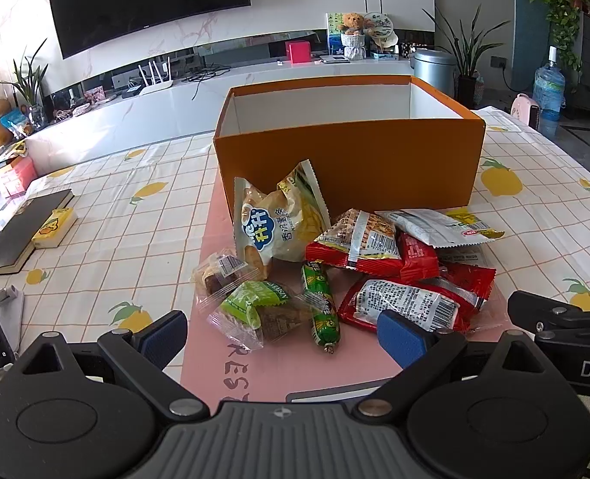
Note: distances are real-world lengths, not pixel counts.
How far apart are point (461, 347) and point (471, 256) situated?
0.757 feet

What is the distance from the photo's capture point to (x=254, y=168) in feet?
1.019

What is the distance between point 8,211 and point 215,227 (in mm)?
1909

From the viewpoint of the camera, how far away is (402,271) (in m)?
0.236

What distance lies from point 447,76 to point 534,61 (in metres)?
1.335

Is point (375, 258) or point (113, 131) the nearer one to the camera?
point (375, 258)

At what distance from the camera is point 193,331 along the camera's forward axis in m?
0.263

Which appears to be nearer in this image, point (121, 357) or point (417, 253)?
point (121, 357)

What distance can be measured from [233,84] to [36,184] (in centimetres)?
126.3

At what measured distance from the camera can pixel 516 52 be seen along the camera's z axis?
5.723ft

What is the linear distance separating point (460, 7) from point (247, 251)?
2.342 meters

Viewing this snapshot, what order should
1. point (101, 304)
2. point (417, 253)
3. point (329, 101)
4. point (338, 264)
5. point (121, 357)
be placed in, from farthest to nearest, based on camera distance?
1. point (329, 101)
2. point (101, 304)
3. point (338, 264)
4. point (417, 253)
5. point (121, 357)

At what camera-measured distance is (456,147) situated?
0.311 metres

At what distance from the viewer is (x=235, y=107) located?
1.523ft

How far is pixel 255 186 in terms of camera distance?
0.324m

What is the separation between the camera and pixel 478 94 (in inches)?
70.07

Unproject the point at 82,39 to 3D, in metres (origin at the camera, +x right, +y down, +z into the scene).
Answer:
(-1.250, -1.190, 1.317)

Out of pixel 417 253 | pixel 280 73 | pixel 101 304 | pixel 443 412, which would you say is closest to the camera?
pixel 443 412

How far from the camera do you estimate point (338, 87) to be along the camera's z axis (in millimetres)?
457

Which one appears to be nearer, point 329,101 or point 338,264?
point 338,264

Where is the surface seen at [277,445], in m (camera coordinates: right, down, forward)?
(-0.003, 0.039, 0.052)

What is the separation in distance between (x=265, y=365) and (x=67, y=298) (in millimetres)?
249

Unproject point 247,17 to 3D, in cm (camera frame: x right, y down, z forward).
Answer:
(-26.6, -129.0, 153.6)
